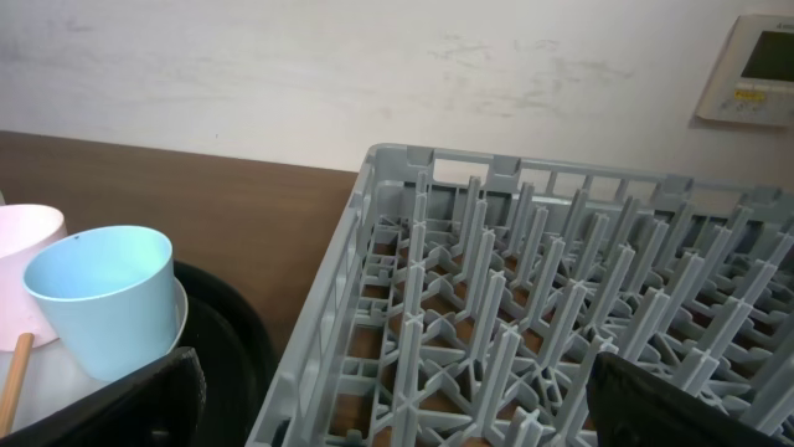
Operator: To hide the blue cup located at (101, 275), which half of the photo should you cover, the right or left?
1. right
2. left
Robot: 2
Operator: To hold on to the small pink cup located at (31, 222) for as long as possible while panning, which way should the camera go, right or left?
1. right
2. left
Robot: 2
